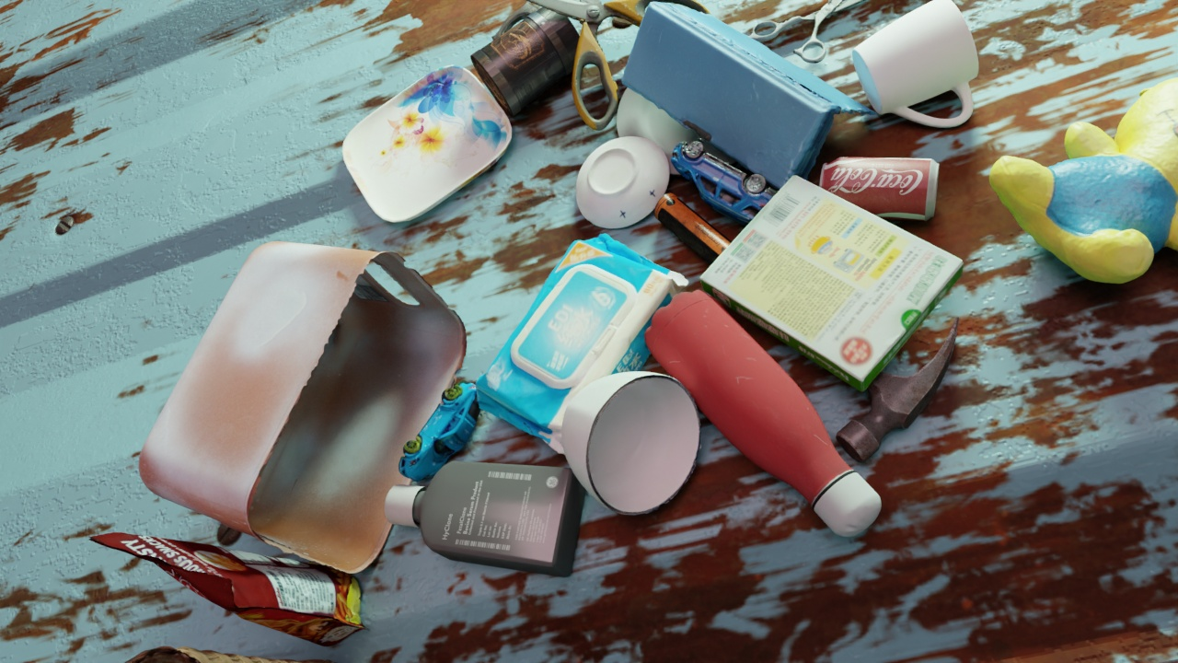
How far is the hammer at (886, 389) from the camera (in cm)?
74.8
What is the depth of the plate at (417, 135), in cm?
98.6
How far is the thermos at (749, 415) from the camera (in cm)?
68.3
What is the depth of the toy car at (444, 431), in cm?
78.1
